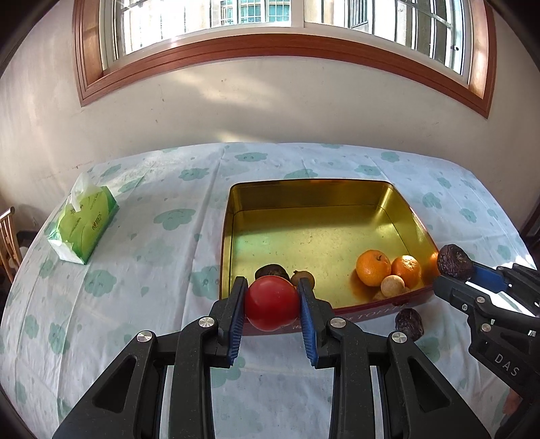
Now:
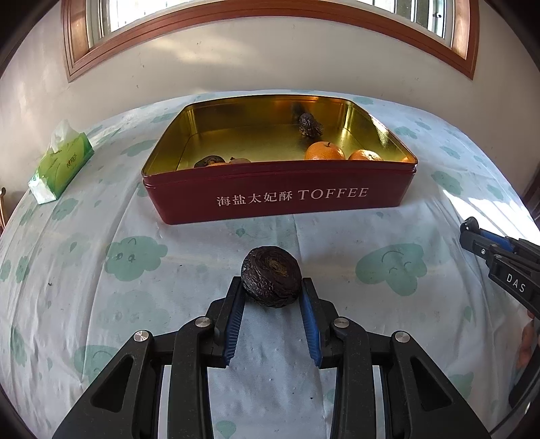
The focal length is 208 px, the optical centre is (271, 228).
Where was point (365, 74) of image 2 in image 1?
[390, 122]
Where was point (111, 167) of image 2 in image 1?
[148, 240]
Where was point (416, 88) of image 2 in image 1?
[436, 133]
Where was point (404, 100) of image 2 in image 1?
[423, 145]
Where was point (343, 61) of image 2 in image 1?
[370, 108]
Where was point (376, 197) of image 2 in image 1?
[410, 303]
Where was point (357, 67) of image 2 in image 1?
[382, 114]
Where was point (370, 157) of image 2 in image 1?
[410, 267]
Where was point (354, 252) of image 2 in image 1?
hidden
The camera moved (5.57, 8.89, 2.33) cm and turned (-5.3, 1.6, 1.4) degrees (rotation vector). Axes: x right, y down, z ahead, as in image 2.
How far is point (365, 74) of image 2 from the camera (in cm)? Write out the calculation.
In image 1: (390, 122)
Lens distortion: too large to triangulate
Estimated depth ~ 46.2 cm
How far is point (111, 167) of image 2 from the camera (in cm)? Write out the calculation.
In image 1: (148, 240)
Lens distortion: too large to triangulate
Estimated depth ~ 23.6 cm
